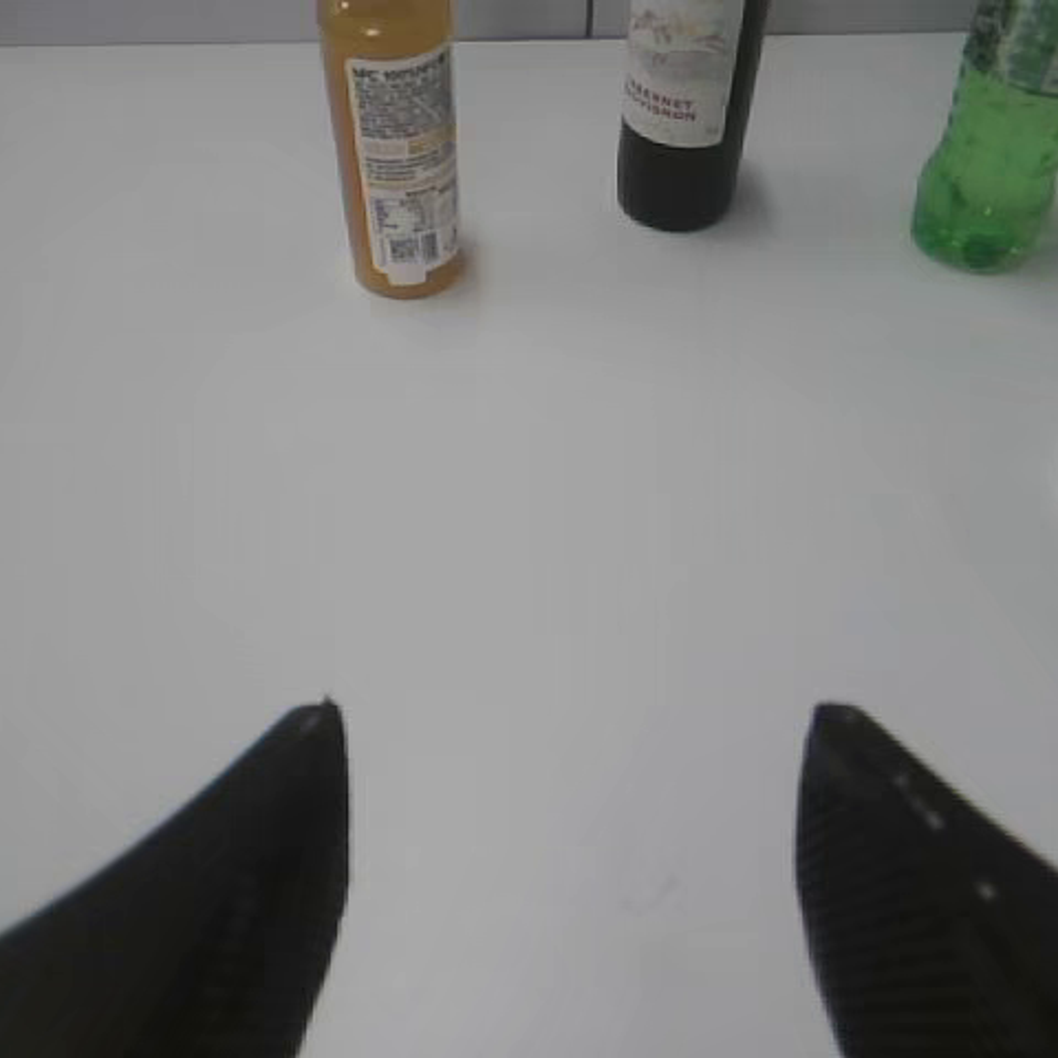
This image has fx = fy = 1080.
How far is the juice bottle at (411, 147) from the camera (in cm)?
45.4
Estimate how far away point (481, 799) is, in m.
0.353
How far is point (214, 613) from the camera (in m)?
0.396
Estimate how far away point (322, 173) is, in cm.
56.8
